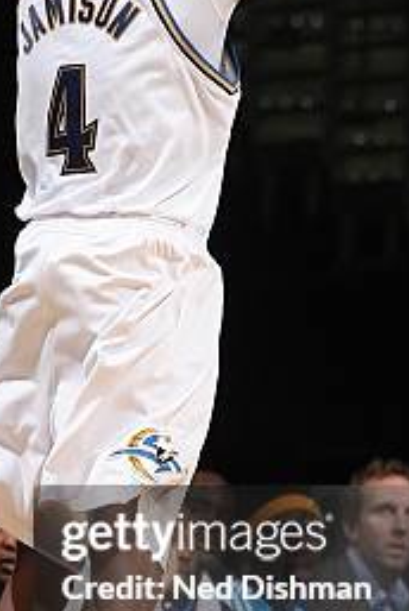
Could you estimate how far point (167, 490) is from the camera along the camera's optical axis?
38.9 feet

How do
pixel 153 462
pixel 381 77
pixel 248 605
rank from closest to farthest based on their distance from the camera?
pixel 153 462 < pixel 248 605 < pixel 381 77

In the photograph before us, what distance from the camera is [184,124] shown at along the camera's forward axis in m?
12.0

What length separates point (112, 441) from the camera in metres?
11.7

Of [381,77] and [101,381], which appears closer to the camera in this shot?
[101,381]

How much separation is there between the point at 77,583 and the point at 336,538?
147 inches

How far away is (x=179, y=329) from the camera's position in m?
11.9

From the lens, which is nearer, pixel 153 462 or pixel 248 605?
pixel 153 462

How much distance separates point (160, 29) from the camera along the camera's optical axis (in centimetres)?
1199

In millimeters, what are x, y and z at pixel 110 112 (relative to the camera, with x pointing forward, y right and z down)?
(11974, -214, -439)

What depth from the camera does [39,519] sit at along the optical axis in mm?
11899

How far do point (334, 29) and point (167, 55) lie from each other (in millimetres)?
12637

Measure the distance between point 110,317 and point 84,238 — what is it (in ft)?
0.69

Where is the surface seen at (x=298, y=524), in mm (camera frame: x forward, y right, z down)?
(15451, 276, 643)

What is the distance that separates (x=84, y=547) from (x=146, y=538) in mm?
158

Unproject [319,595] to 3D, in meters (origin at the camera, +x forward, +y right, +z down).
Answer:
(15.79, 0.35, 0.87)

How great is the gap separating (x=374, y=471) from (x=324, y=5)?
803 centimetres

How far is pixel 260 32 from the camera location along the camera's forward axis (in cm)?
2473

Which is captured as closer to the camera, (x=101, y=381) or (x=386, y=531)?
(x=101, y=381)

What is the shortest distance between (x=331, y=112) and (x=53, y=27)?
40.5 feet

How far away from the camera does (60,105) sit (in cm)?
1212

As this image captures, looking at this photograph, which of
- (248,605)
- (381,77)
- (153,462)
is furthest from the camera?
(381,77)

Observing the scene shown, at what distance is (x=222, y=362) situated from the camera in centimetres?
2492
